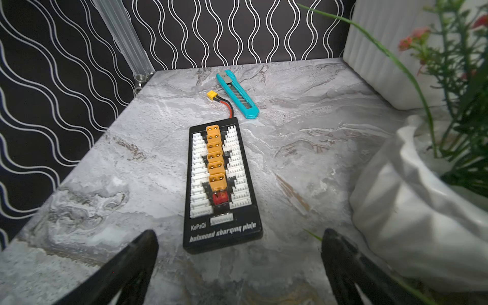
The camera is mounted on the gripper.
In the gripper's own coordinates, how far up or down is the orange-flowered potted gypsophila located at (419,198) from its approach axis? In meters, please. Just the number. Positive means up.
0.021

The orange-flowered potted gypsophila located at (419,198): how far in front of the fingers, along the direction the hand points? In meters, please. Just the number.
0.009

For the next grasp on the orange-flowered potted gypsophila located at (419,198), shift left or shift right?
right

